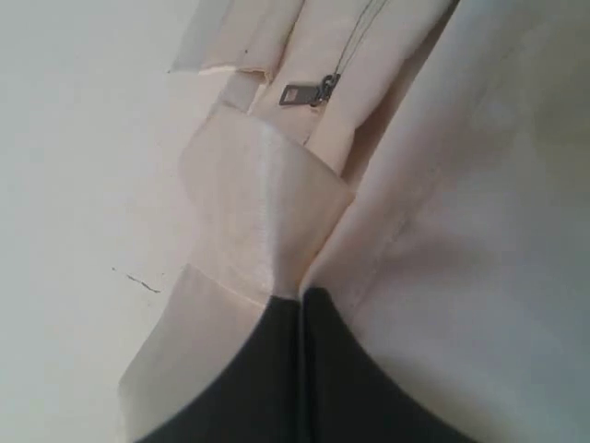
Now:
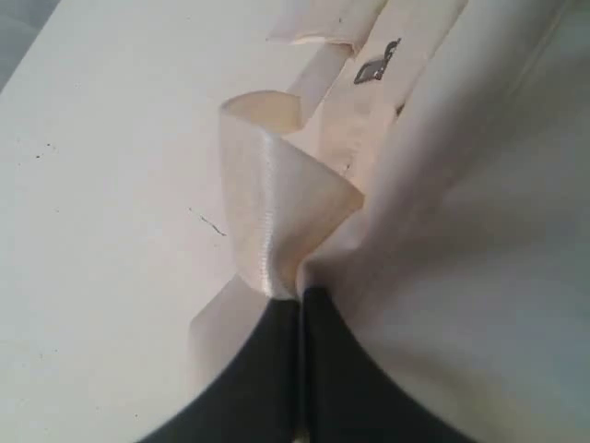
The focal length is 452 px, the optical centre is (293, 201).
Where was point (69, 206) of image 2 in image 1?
out of view
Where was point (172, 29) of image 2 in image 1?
[63, 81]
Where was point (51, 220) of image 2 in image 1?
out of view
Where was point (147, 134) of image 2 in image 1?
[51, 199]
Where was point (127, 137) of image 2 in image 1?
[29, 206]
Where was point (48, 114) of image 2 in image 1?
out of view
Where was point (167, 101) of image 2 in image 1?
[69, 160]
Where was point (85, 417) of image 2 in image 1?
out of view
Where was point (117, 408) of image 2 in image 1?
out of view
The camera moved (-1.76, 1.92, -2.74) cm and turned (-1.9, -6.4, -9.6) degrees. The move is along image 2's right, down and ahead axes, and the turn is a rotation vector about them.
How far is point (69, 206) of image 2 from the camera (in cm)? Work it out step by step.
Match in image 1: out of view, so can't triangulate
Depth ≈ 46.1 cm
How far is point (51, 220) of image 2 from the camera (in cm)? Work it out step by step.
Match in image 1: out of view, so can't triangulate
Depth ≈ 46.6 cm
